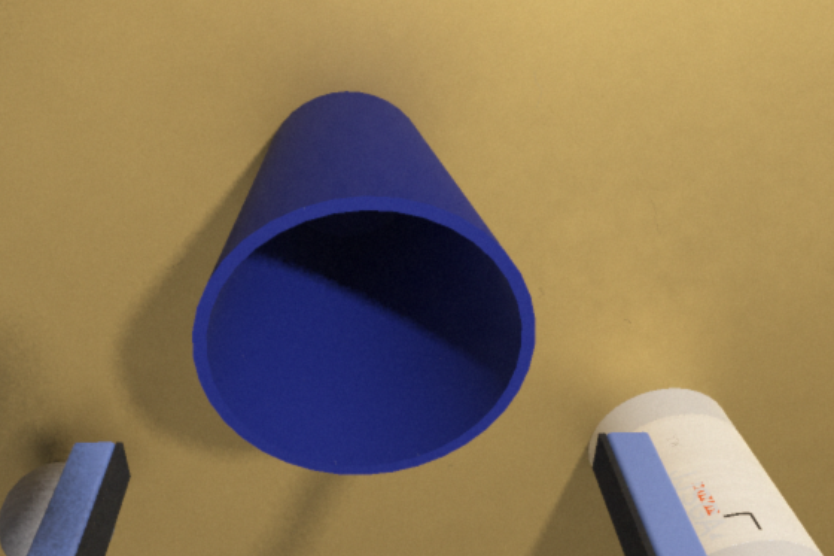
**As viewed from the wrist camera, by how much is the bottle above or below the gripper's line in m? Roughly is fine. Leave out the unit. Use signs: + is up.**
-0.09

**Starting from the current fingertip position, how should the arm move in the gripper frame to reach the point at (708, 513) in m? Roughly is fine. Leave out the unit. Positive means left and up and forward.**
(-0.12, -0.09, +0.07)

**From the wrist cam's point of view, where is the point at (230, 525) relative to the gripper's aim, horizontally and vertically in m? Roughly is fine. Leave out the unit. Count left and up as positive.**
(+0.05, -0.16)

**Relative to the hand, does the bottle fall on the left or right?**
right

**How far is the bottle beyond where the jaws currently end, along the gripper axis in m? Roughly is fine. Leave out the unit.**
0.07

